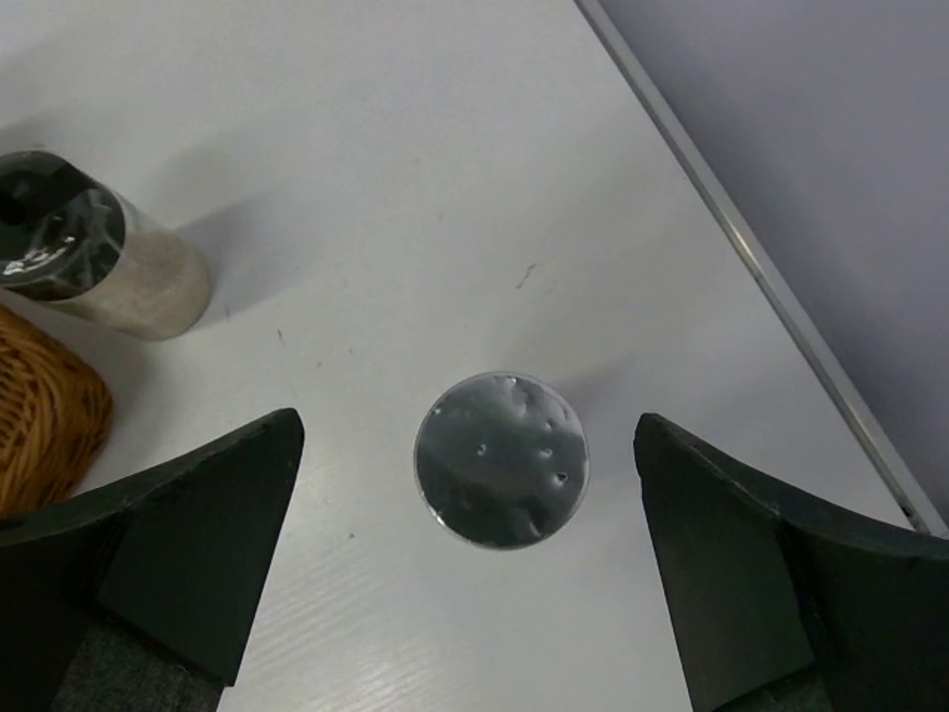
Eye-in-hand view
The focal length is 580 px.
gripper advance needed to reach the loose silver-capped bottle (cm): 1.1
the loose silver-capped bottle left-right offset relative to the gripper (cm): right: 1.0
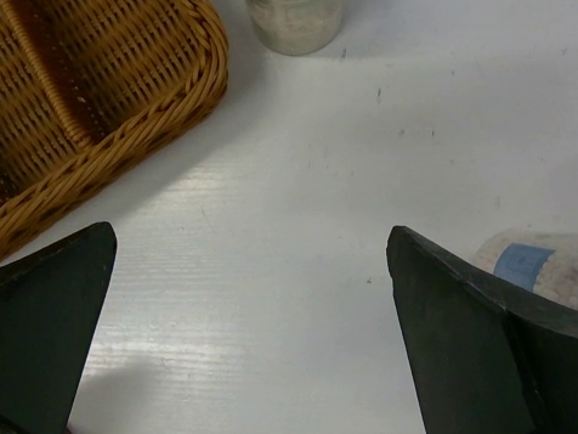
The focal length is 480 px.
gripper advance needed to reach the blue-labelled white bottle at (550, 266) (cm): 2.1
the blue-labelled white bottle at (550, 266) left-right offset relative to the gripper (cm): right: 12.9
